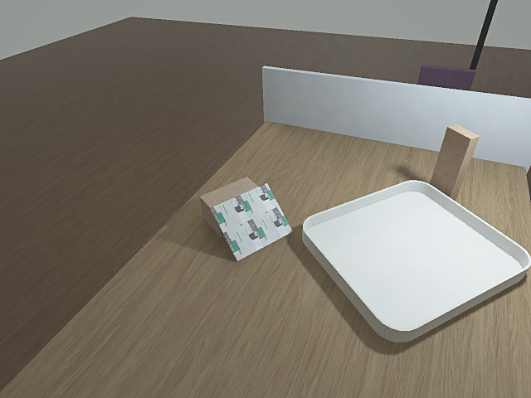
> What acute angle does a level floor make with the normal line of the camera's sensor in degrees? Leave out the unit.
38
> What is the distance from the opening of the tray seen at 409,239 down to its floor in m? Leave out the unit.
0.034
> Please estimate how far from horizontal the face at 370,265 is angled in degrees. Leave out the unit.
0
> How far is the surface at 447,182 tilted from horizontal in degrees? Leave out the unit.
90
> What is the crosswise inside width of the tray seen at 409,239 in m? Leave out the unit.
0.334
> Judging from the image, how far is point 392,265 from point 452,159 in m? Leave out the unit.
0.313
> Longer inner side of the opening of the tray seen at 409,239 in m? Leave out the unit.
0.375
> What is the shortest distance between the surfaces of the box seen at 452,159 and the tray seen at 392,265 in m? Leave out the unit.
0.010
